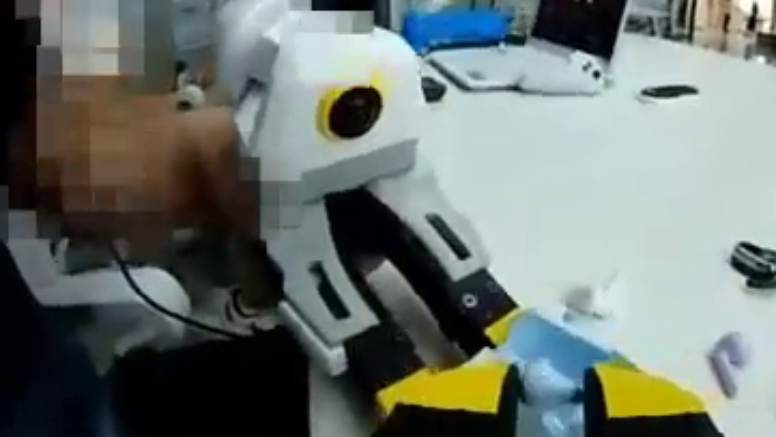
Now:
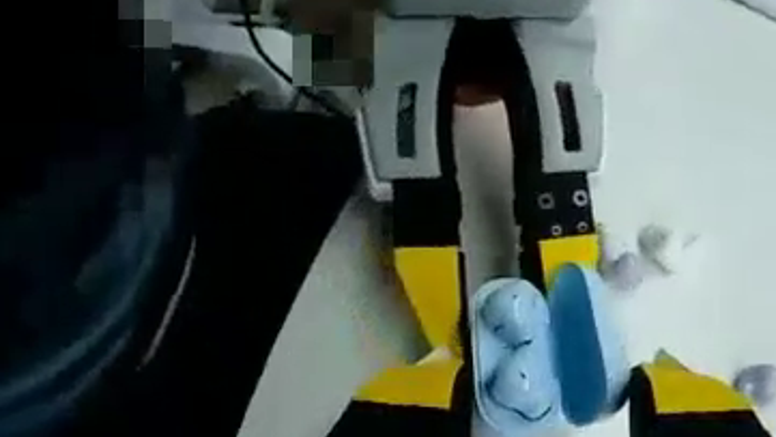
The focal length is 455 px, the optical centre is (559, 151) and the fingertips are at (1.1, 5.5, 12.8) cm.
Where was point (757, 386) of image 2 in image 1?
[732, 352]
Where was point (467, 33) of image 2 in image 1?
[337, 207]
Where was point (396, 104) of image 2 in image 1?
[313, 282]
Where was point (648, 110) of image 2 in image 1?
[510, 210]
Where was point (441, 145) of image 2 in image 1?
[366, 297]
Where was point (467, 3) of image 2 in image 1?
[340, 175]
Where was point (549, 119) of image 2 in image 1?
[435, 244]
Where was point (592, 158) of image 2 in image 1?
[483, 257]
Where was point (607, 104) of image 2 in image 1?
[471, 218]
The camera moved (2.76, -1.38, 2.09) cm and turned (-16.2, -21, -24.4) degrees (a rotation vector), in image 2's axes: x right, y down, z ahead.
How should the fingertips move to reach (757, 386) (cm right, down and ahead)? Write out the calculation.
In image 1: (732, 352)
Lens distortion: too large to triangulate
Estimated depth ~ 15.1 cm
Right of the camera ~ 7.9 cm
Down from the camera ~ 9.4 cm
Offset = (right, down, depth) - fingertips = (7.9, 9.4, 15.1) - (1.1, 5.5, 12.8) = (6.8, 3.9, 2.3) cm
Would the fingertips close on that exact spot? no
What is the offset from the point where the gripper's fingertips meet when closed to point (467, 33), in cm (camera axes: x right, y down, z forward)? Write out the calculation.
In image 1: (337, 207)
Lens distortion: too large to triangulate
Estimated depth ~ 16.6 cm
Right of the camera ~ -3.5 cm
Down from the camera ~ -4.5 cm
Offset = (right, down, depth) - fingertips = (-3.5, -4.5, 16.6) - (1.1, 5.5, 12.8) = (-4.6, -10.0, 3.8) cm
Would the fingertips close on that exact spot? no
